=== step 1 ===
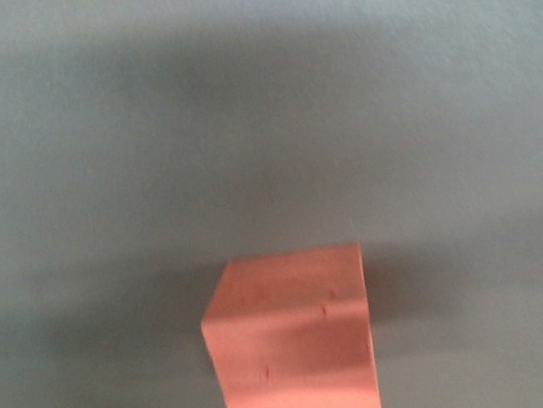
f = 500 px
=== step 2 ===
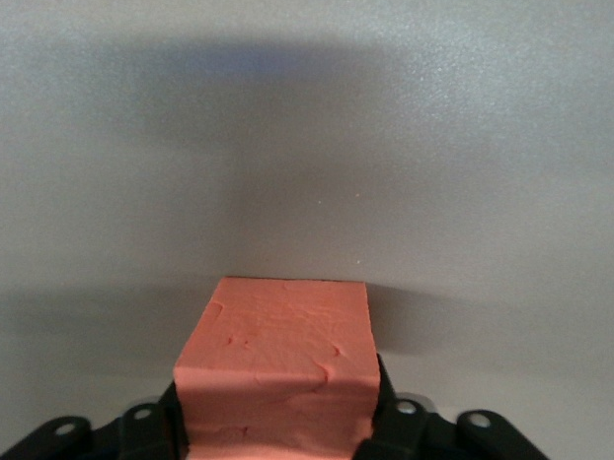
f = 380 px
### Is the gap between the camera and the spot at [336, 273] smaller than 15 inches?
Yes

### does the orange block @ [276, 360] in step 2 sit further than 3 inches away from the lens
Yes

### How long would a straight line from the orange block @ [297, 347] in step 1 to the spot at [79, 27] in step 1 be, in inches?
My estimate is 6.1 inches.

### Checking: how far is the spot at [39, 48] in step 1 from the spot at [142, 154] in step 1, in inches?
Estimated: 2.3 inches.

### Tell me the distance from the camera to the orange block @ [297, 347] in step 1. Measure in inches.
About 7.4 inches.

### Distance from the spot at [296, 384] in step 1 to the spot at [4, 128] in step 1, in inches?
Approximately 6.6 inches.

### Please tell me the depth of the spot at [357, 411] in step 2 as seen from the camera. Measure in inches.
About 4.7 inches from the camera.

